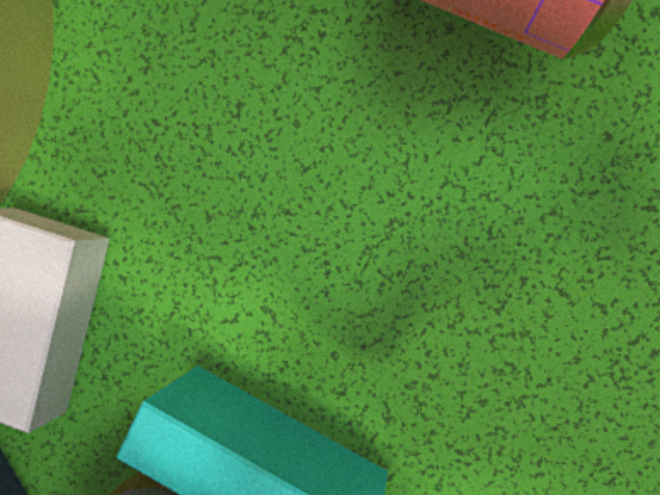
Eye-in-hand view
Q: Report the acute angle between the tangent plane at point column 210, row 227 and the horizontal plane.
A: 0°.
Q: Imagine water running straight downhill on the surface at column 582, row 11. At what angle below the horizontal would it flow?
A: 63°.
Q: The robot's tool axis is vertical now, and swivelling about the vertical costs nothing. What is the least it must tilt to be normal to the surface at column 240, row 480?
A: 0°.
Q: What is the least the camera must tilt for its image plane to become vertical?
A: 80°.
